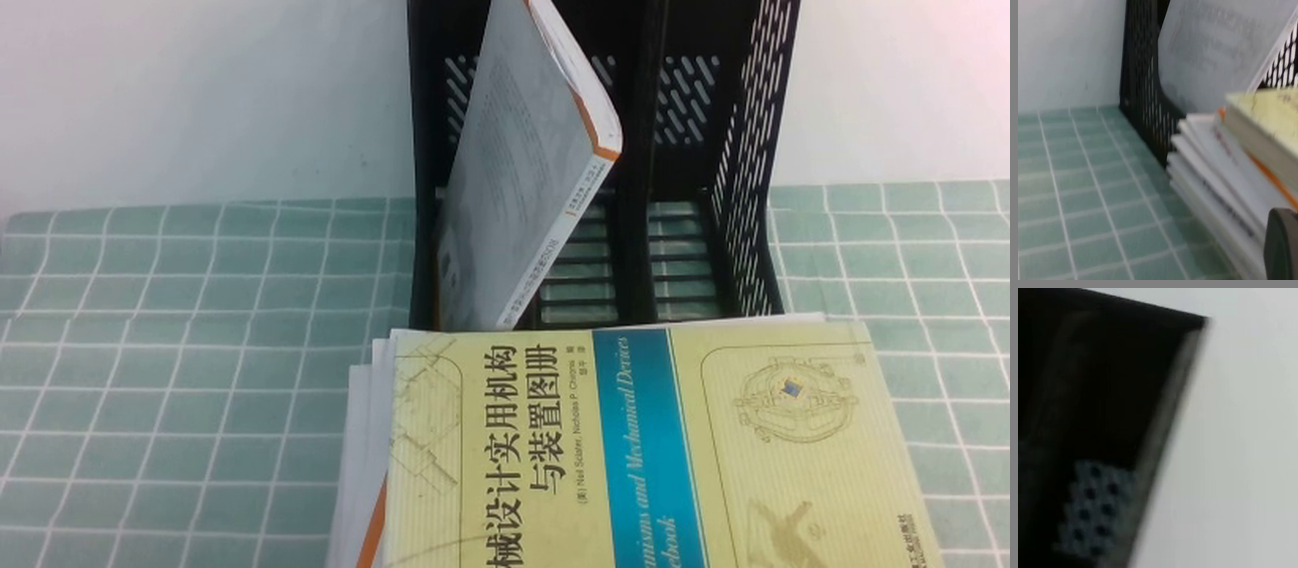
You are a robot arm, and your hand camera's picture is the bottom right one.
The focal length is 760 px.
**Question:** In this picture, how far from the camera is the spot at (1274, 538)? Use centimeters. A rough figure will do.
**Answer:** 57 centimeters.

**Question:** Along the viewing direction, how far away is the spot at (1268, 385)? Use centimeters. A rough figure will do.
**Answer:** 56 centimeters.

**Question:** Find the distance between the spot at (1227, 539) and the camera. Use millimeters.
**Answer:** 572 millimeters.

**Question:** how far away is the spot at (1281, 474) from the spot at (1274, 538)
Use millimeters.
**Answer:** 48 millimeters.

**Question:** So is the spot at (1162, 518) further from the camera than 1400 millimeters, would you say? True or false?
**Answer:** False.

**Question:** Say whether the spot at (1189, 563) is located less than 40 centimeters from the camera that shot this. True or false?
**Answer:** False.

